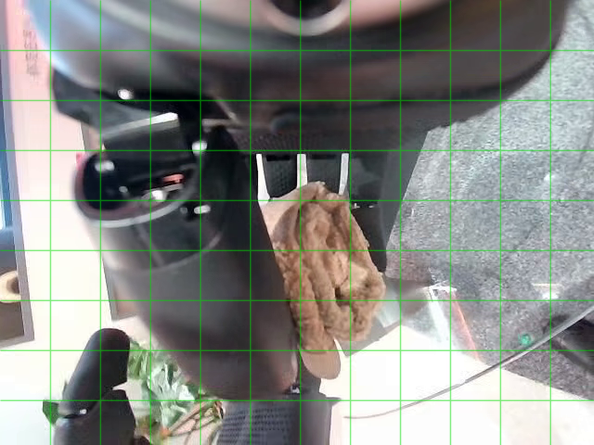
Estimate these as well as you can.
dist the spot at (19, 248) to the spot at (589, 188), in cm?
179.3
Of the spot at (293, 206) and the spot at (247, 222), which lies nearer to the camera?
spot at (247, 222)
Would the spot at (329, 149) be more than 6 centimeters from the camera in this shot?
yes
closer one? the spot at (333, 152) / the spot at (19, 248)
spot at (333, 152)
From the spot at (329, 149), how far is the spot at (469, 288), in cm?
60.8
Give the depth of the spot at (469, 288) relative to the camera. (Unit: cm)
57.3
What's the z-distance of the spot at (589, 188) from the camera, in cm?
42.2
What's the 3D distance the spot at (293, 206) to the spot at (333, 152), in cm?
2.7
